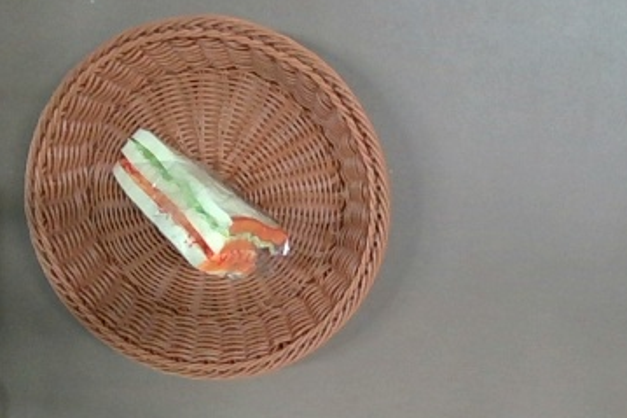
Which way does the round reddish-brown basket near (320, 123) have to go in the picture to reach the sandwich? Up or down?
Down
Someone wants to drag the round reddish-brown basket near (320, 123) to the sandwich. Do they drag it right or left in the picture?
Left
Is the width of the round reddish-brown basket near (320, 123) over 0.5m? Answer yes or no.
No
